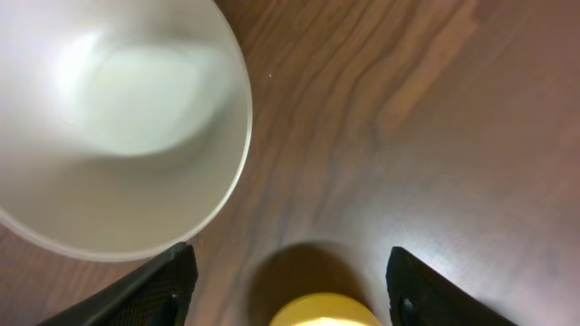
Q1. The gripper should point straight at the yellow cup. How far must it move in each in-plane direction? Report lengths in inches.
A1. 0.9in to the right and 4.4in down.

Q2. Estimate the straight-line distance from the gripper tips to the white bowl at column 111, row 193. Report lengths in inches.
A2. ~6.8in.

Q3. how far ahead of the gripper tips is the yellow cup along its axis
Report lengths in inches.
A3. ~3.0in.

